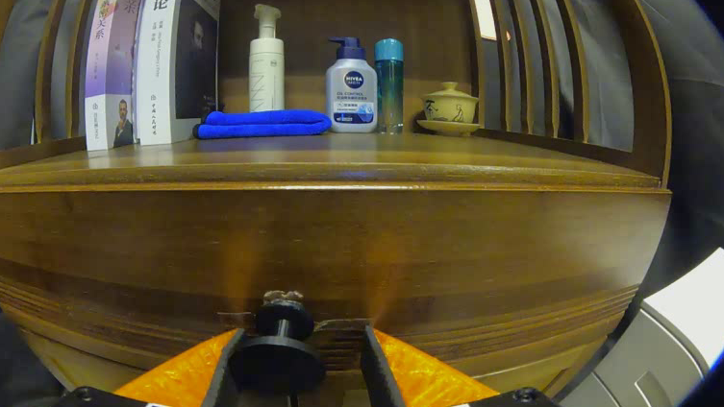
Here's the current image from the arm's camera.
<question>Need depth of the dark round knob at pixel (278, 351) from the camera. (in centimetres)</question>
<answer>Estimated at 10.5 centimetres.</answer>
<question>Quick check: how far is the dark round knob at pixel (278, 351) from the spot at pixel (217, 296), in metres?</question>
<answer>Just about 0.043 metres.</answer>
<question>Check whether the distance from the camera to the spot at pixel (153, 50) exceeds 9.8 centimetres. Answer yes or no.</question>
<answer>yes</answer>
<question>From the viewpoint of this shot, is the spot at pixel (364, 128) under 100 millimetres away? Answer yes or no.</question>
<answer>no</answer>
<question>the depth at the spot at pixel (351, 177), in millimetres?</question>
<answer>That's 122 millimetres.</answer>
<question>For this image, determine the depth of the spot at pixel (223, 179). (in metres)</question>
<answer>About 0.118 metres from the camera.</answer>
